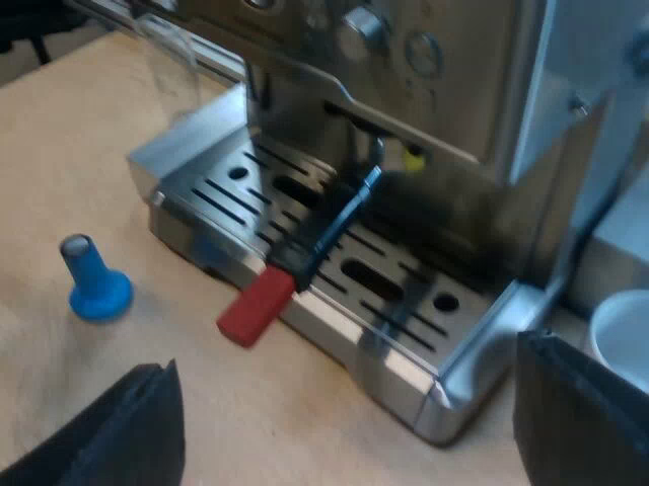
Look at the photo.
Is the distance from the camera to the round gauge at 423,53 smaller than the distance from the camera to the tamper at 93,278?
Yep.
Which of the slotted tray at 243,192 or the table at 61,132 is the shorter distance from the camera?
slotted tray
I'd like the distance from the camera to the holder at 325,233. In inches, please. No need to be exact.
14
